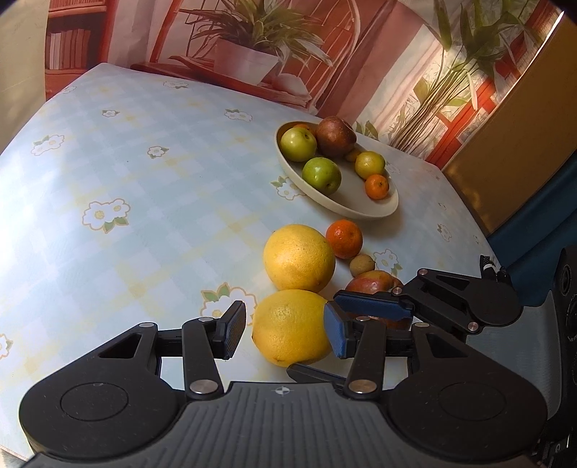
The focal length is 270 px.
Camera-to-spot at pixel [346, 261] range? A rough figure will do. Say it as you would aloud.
two hundred eighty-one millimetres
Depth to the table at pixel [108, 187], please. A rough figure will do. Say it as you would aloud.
two hundred sixteen millimetres
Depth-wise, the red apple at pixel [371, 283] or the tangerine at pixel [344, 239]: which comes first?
the red apple
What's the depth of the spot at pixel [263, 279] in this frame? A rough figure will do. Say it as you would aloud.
two hundred thirty millimetres
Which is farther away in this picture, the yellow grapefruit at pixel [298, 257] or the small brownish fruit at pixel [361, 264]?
the small brownish fruit
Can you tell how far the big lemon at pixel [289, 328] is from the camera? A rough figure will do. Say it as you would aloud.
one hundred fifty-nine millimetres
